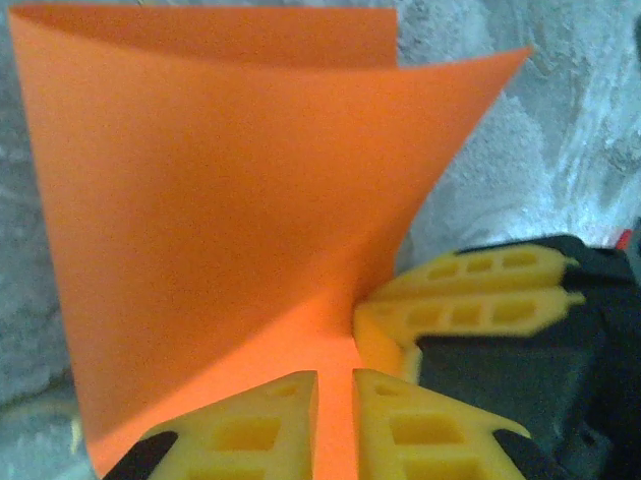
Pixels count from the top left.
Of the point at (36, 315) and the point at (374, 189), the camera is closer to the point at (36, 315).
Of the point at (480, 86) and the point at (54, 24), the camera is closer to the point at (54, 24).
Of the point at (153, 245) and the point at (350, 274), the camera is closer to the point at (153, 245).
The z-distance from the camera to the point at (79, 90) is 67 mm.
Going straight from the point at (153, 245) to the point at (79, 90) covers 31 mm.
